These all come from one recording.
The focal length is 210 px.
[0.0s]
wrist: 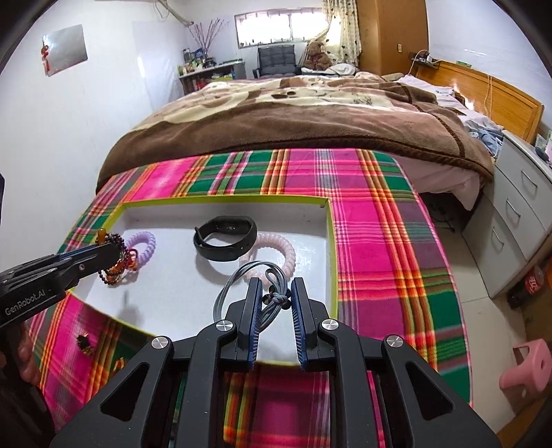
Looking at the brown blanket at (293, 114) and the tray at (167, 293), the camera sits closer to the tray.
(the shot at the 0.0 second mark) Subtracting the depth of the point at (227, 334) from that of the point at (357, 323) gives 8 centimeters.
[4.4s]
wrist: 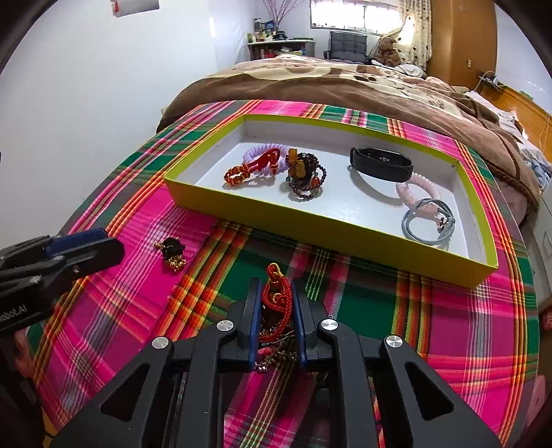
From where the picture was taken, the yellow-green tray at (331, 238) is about 13 centimeters away.
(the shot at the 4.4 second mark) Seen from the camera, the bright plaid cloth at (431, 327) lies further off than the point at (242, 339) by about 3 centimeters.
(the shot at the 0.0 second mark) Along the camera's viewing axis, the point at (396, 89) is 86 centimeters out.
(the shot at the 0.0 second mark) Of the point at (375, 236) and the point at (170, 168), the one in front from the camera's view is the point at (375, 236).
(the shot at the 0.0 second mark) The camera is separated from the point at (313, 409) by 11 centimeters.
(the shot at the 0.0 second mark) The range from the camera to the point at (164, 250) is 22 centimeters.
